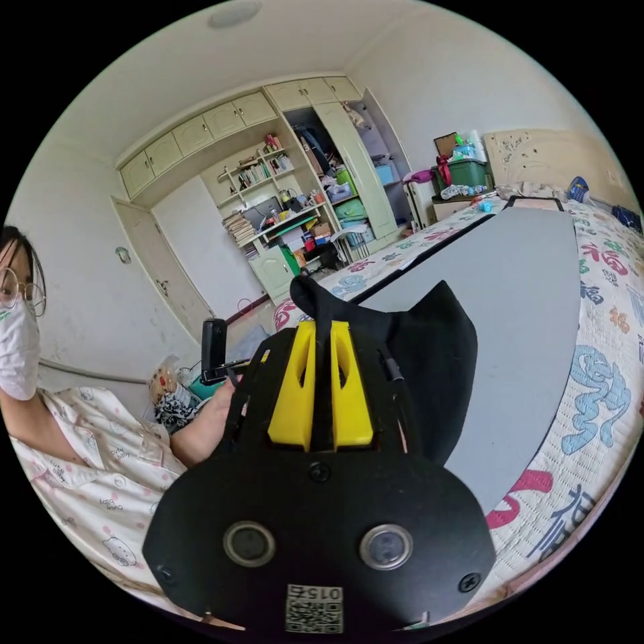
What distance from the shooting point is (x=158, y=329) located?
1.70 meters

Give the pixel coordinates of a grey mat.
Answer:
[517,282]

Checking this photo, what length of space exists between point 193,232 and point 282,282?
2.10 meters

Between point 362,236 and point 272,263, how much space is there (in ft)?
5.74

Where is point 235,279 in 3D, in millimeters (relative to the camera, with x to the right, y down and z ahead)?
(-1730, -848, 3538)

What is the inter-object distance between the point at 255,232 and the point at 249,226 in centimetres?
13.7

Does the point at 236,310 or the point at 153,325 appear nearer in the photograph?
the point at 153,325

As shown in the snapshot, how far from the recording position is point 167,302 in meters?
2.06

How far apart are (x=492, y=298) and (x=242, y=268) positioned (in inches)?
152.08

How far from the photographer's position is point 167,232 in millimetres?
2744

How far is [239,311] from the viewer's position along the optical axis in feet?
12.39

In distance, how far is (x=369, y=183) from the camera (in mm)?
2882

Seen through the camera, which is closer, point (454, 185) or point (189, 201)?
point (454, 185)

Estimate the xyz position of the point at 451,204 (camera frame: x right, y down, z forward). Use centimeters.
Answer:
(165.0, -152.3, 182.8)

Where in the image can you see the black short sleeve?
(429, 362)

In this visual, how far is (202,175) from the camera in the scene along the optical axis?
265.9 cm

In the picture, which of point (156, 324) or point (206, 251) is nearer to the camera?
point (156, 324)

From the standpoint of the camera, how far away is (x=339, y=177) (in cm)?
292.0

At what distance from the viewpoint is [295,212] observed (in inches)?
119.99

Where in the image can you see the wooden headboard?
(557, 157)
